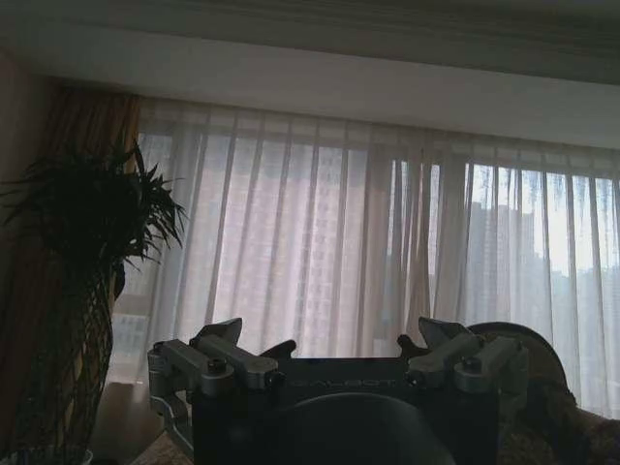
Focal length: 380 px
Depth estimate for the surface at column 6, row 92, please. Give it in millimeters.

2035 mm

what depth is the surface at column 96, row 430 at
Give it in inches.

87.4 in

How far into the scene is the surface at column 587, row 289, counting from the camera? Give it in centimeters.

251.2 cm

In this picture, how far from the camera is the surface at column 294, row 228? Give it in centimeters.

249.0 cm

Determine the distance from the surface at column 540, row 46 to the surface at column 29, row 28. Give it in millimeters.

2397 mm

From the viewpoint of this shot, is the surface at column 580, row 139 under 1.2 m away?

no

